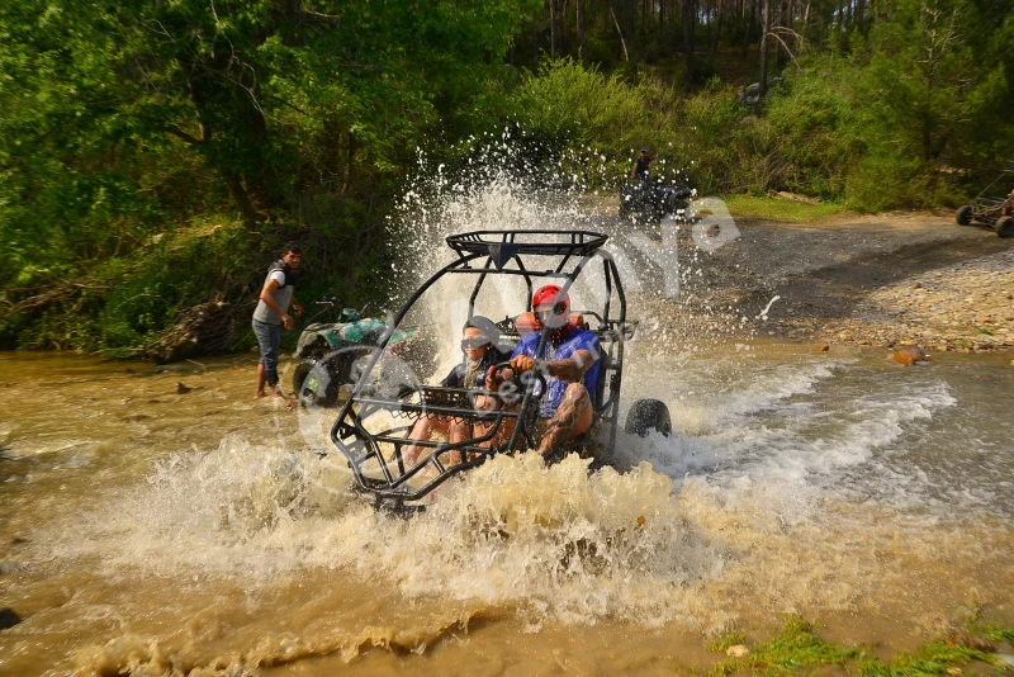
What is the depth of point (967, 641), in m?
3.422
